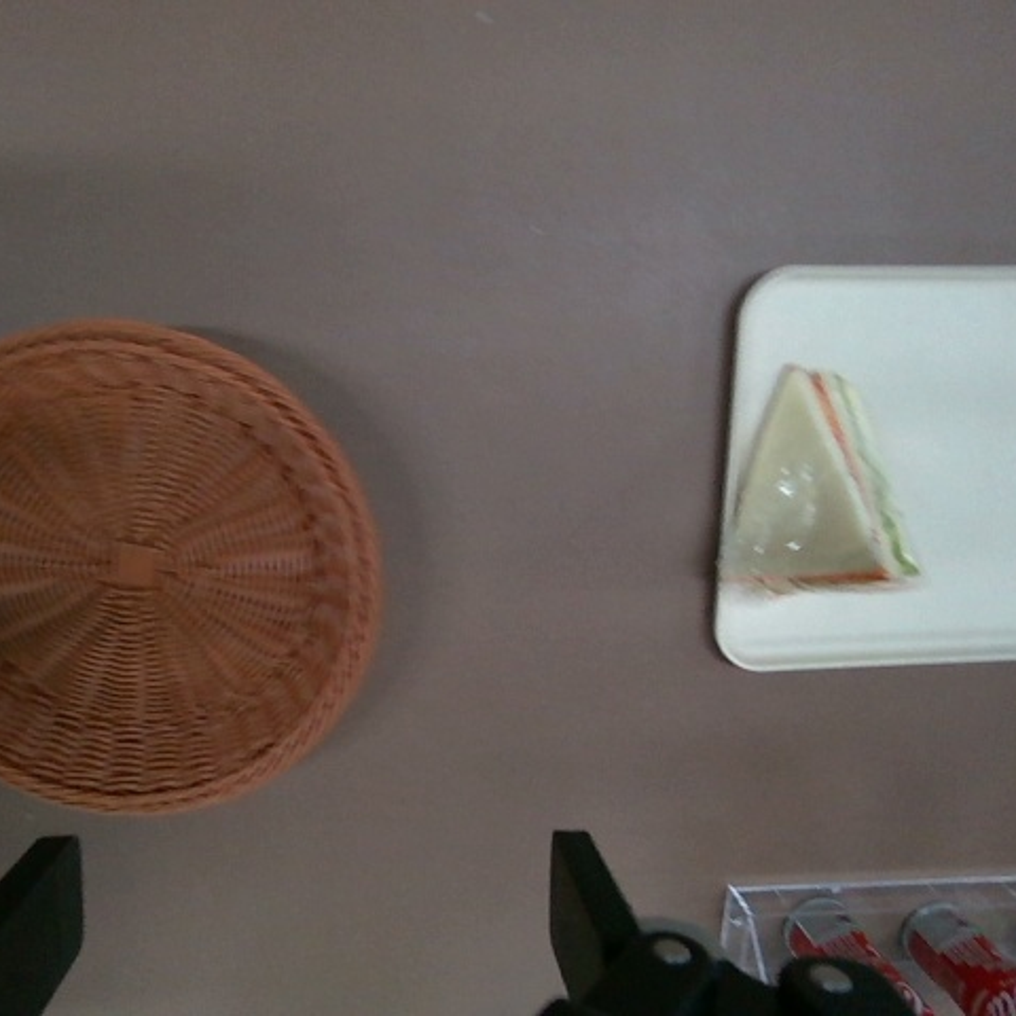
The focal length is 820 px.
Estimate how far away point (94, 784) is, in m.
0.503
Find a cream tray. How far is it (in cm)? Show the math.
Pixel: (998, 422)
Endpoints: (909, 269), (909, 663)
Size in the image = 663 - 269 = 394 px
Actual size ≈ 26.8 cm
Depth = focal length × actual size / size in the image = 820 × 26.8 / 394 = 55.8 cm
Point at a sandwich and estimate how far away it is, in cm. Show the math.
Pixel: (818, 494)
Endpoints: (797, 366), (820, 587)
Size in the image = √((820 - 797)² + (587 - 366)²) = 222 px
Actual size ≈ 14.4 cm
Depth = focal length × actual size / size in the image = 820 × 14.4 / 222 = 53.2 cm
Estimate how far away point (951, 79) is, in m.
0.494
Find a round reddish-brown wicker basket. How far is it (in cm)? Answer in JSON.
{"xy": [117, 559], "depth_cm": 50.2}
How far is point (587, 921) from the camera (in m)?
0.117
